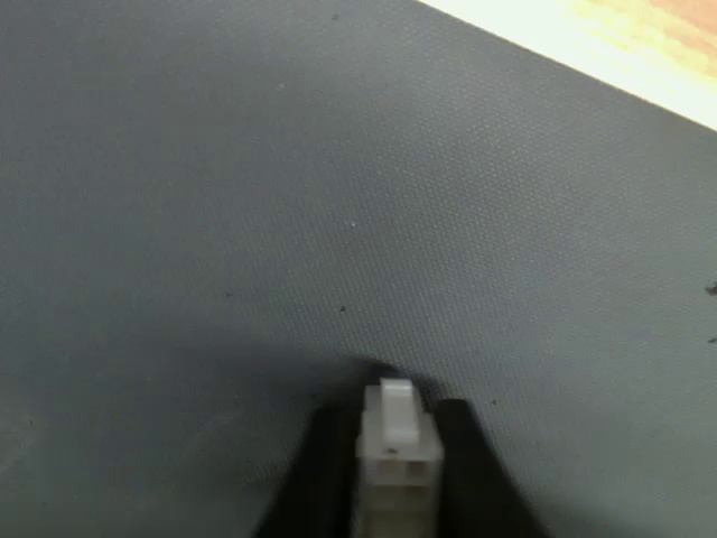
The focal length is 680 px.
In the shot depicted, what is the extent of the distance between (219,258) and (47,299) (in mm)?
32

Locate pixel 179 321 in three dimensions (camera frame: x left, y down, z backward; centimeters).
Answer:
(3.3, 1.0, -12.7)

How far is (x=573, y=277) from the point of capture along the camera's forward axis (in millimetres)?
128

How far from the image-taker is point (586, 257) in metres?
0.13

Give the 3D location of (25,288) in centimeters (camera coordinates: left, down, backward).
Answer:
(6.0, 0.4, -12.4)

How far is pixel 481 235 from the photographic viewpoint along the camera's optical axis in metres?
0.12

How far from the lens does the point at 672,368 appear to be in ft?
0.44

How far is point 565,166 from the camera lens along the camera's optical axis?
0.12 metres

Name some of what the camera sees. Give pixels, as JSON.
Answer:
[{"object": "white terminal", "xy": [394, 450]}]

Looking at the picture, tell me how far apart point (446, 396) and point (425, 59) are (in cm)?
6.3

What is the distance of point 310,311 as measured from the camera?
0.417ft

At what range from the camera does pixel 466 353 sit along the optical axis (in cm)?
13.1

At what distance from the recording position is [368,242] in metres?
0.12

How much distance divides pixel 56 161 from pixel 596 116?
0.310ft

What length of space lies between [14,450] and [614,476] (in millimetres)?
118
